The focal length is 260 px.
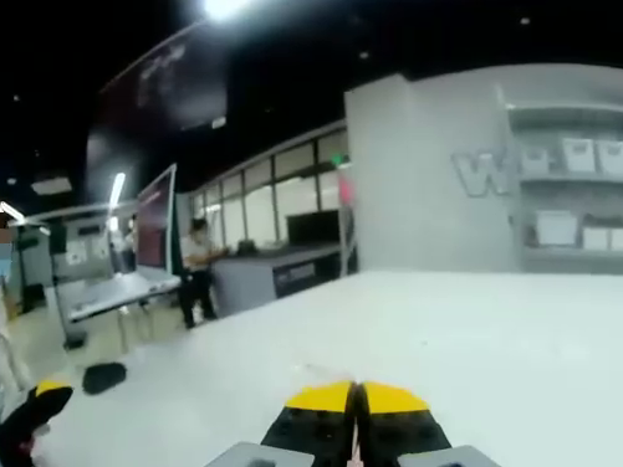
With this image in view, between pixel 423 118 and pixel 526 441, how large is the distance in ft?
9.227

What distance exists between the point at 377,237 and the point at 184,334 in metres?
2.375

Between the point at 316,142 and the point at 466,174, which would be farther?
the point at 316,142

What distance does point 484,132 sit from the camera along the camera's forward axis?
2.011 meters

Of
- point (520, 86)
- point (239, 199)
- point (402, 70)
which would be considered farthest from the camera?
point (239, 199)

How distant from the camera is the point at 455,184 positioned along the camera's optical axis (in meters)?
2.241

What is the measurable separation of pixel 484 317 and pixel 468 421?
0.325 m

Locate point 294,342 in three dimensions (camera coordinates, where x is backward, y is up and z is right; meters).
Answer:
(-0.468, -0.205, -0.037)

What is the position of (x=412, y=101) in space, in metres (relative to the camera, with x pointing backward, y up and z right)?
(-2.424, 1.459, 1.018)

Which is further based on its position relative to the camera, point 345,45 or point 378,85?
point 378,85

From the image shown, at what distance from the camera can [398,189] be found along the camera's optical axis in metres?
2.537

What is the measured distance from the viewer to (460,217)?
2.227 metres

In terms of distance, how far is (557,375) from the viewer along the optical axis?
182 millimetres

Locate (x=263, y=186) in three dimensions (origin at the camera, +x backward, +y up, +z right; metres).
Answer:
(-4.534, 0.824, -0.861)

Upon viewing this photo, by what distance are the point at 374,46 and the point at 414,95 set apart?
0.703m

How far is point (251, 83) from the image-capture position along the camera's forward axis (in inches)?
109.62

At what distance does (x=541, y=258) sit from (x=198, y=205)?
20.368 ft

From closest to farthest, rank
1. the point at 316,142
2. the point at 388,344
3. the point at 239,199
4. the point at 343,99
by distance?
the point at 388,344 → the point at 343,99 → the point at 316,142 → the point at 239,199

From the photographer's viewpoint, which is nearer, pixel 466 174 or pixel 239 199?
pixel 466 174

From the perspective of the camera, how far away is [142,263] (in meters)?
0.629

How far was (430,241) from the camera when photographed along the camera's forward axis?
239.6 centimetres

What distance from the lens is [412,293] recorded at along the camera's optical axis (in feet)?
2.299

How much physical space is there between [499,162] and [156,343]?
8.993 ft
